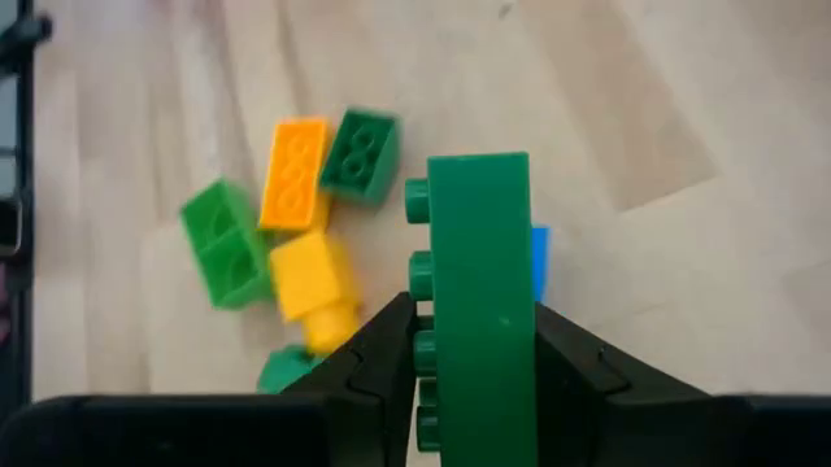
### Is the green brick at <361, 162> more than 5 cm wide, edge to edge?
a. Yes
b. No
b.

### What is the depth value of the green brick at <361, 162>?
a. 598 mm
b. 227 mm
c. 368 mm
b.

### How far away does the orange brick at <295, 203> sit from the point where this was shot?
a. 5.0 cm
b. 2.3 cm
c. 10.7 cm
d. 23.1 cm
d.

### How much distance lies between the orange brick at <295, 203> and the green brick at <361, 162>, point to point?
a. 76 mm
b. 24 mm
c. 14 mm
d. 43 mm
d.

